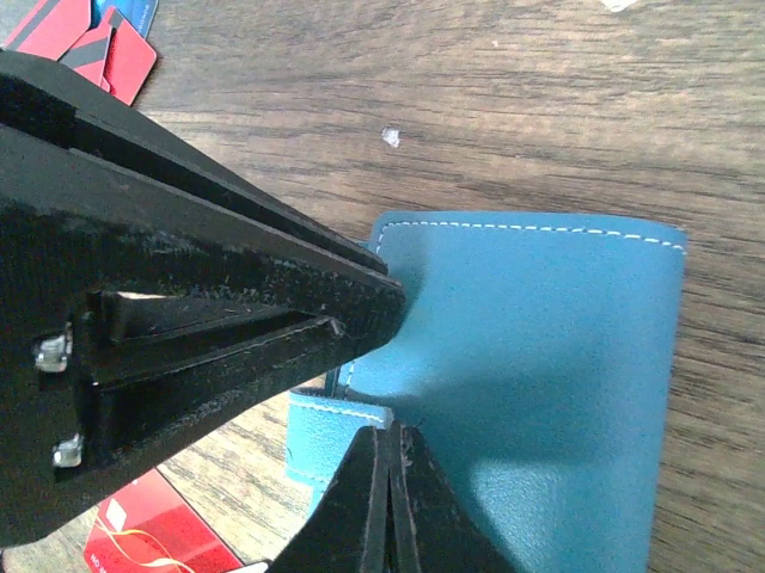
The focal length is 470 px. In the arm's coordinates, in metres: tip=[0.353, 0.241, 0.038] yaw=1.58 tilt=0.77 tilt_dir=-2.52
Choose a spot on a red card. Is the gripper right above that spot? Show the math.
Red card: at (54, 24)
Spot straight below the gripper: (435, 439)
Gap right in the picture ≈ -0.207 m
Gap up in the picture ≈ 0.195 m
Picture right, in the arm's axes = (cos(yaw), sin(yaw)) = (cos(1.58), sin(1.58)) = (-0.009, 1.000)
Picture up, in the arm's axes = (-sin(yaw), cos(yaw)) = (-1.000, -0.009)
Move = gap right × picture right + gap up × picture up = -0.207 × (-0.009, 1.000) + 0.195 × (-1.000, -0.009) = (-0.193, -0.209) m
Goal = tip + move = (0.353, 0.241) + (-0.193, -0.209) = (0.160, 0.032) m
Distance to move = √((-0.193)² + (-0.209)²) = 0.284 m
Lined up (within 0.02 m)? 0.284 ≥ 0.02, so no
